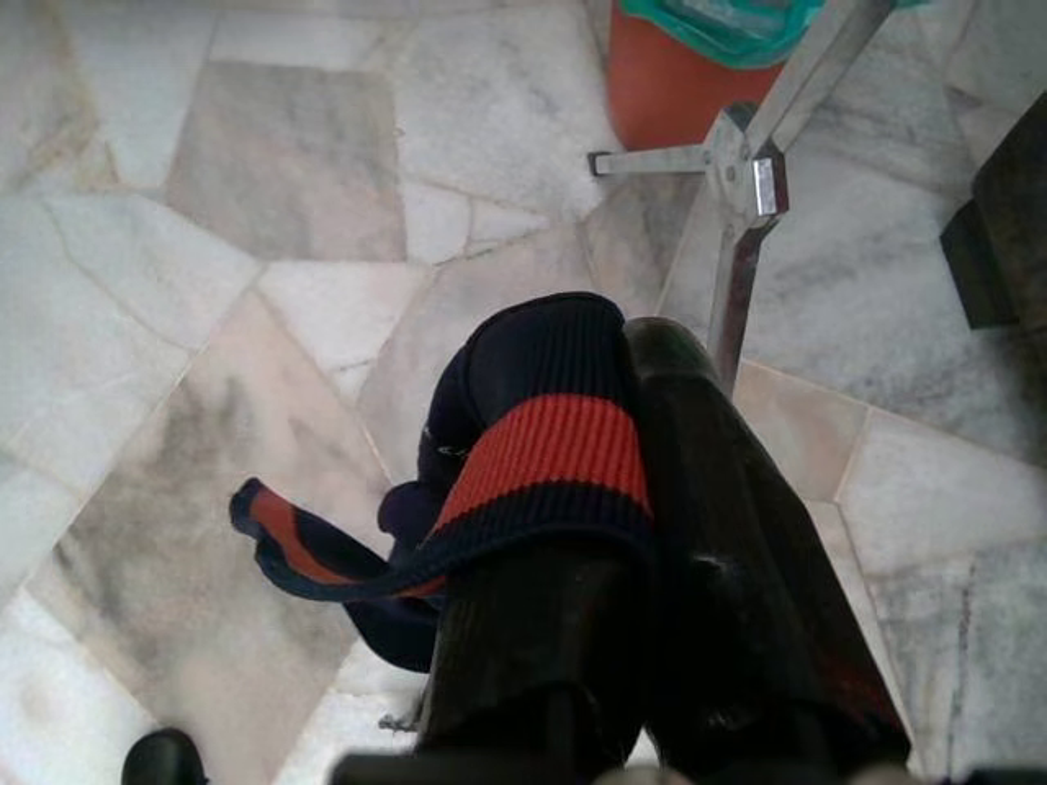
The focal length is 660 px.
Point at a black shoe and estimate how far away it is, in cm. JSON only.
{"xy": [161, 759], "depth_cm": 60.2}
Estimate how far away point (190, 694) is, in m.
0.631
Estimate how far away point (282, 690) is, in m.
0.634
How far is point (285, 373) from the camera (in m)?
0.711
